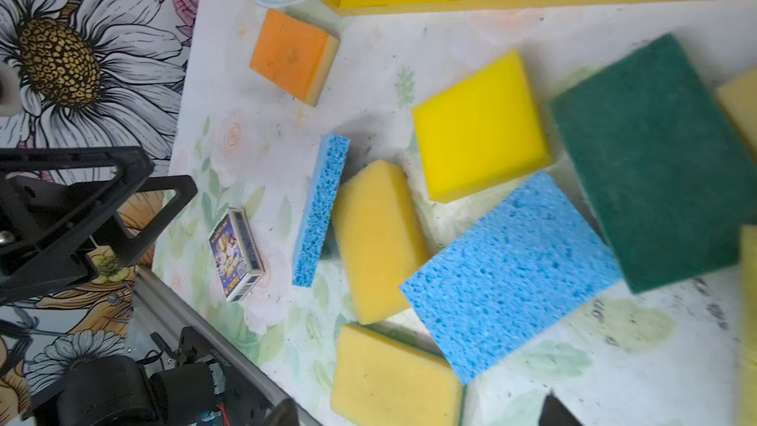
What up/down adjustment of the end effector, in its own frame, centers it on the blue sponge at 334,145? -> up: 2.4 cm
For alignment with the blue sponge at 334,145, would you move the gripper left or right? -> left
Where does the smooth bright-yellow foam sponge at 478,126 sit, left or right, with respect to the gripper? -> right
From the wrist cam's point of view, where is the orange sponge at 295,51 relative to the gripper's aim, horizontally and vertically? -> left: 12.5 cm / up: 8.6 cm
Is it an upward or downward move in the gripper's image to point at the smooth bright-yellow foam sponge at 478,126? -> up
